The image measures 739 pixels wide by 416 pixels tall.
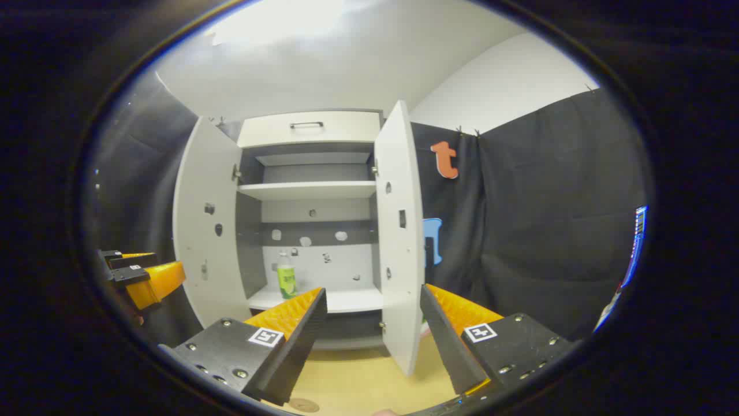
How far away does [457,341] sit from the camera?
6.4 centimetres

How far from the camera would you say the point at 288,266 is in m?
0.585

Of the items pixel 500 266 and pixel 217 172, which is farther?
pixel 500 266

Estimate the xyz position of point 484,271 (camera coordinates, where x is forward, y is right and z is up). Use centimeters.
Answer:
(107.1, 80.9, -47.5)

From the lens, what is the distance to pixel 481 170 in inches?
45.86

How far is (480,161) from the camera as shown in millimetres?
1176

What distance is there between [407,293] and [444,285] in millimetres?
871

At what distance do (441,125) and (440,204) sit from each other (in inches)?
51.48

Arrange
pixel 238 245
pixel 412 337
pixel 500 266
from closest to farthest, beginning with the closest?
pixel 412 337 → pixel 238 245 → pixel 500 266

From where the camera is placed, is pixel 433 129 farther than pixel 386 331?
Yes

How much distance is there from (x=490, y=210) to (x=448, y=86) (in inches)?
69.75

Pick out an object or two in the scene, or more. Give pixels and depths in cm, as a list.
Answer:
- bottle (286, 280): 57.6 cm

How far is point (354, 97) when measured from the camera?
203.2 centimetres

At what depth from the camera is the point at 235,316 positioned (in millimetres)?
360

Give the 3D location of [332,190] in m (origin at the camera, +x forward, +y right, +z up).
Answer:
(0.657, -0.136, 0.092)

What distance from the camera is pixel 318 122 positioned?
1.801 feet

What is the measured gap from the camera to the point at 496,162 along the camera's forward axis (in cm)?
105.6

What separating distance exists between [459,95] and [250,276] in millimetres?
2393
